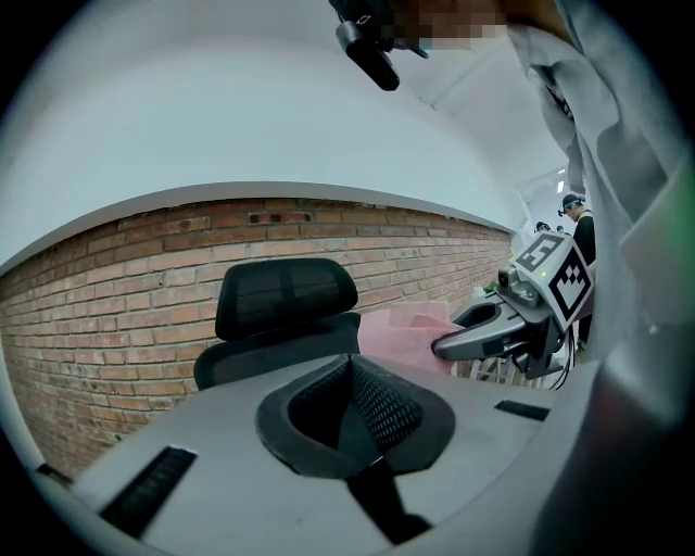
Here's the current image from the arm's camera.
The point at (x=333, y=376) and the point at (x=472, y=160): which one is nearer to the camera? The point at (x=333, y=376).
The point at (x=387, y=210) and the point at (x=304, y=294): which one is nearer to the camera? The point at (x=304, y=294).
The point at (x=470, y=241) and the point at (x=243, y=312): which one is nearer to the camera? The point at (x=243, y=312).
